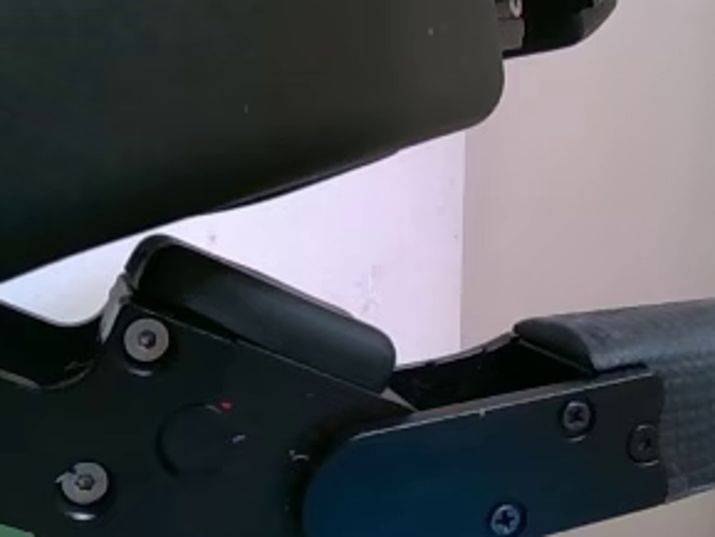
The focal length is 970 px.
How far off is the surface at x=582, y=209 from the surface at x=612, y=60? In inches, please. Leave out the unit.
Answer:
4.6
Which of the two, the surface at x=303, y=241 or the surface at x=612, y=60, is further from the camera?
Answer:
surface at x=612, y=60
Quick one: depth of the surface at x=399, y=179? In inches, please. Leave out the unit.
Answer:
20.1
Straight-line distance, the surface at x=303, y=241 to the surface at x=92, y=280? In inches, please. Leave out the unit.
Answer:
5.9
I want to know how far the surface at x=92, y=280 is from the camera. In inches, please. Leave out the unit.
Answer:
10.5
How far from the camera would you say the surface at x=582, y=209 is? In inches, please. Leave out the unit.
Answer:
30.8
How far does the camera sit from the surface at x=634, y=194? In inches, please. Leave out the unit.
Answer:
30.3
